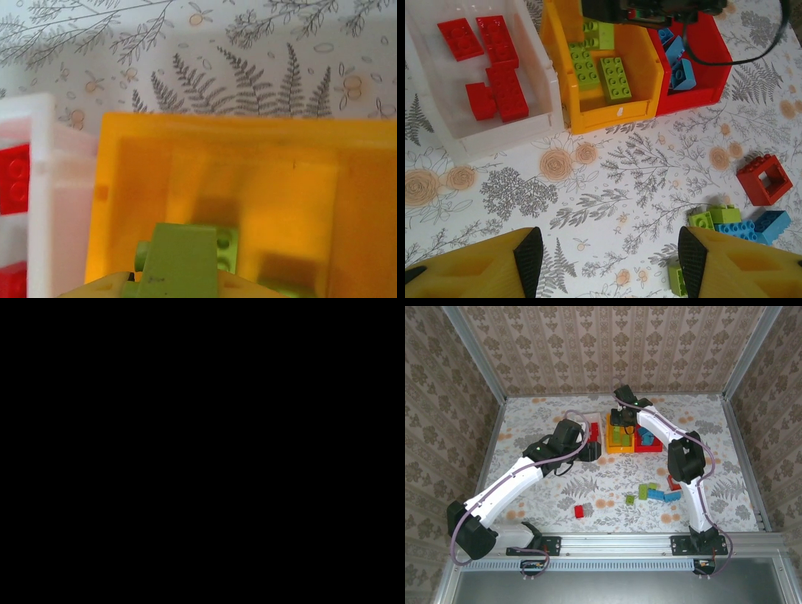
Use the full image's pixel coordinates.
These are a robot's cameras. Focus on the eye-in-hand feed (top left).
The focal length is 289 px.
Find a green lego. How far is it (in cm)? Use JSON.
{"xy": [176, 284], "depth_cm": 6.9}
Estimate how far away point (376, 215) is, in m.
0.106
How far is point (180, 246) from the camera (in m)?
0.080
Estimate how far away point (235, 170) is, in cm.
17.8
